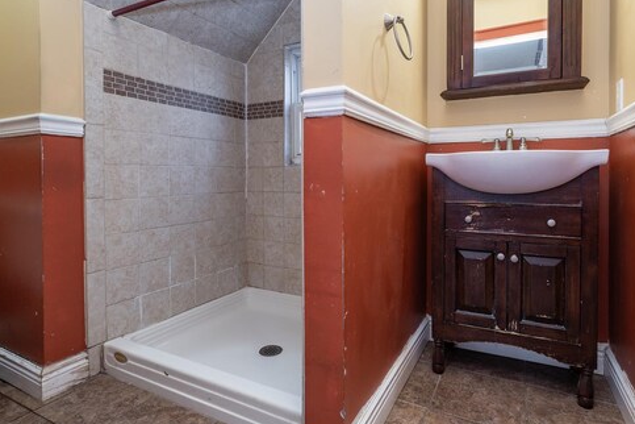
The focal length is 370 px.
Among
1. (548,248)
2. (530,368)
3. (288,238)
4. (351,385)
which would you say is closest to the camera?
(351,385)

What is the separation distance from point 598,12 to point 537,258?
3.64 ft

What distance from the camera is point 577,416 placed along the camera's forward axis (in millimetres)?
1349

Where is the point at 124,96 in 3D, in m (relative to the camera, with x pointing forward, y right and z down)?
(1.79, -0.91, -0.55)

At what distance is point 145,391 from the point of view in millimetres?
1620

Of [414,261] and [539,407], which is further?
[414,261]

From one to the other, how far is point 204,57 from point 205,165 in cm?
63

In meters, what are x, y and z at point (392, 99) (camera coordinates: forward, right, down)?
(1.39, 0.29, -0.43)

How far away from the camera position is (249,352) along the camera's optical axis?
6.48 feet

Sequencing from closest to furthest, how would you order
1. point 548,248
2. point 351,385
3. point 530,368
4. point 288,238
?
point 351,385
point 548,248
point 530,368
point 288,238

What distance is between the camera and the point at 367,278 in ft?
4.00

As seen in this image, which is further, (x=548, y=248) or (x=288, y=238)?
(x=288, y=238)

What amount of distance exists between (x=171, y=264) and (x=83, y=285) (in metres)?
0.45

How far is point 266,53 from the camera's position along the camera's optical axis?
2366 millimetres

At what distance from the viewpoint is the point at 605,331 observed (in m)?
1.61

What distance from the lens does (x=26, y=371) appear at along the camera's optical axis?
1.63 m

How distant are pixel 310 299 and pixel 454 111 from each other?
1259 millimetres

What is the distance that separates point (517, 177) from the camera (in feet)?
4.36

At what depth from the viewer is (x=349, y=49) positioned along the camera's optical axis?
3.39 ft

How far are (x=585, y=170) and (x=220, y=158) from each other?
6.23 ft

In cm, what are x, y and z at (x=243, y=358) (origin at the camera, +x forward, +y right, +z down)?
(191, -36, 72)

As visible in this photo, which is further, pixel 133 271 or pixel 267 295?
pixel 267 295

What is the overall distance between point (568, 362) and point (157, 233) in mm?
1929
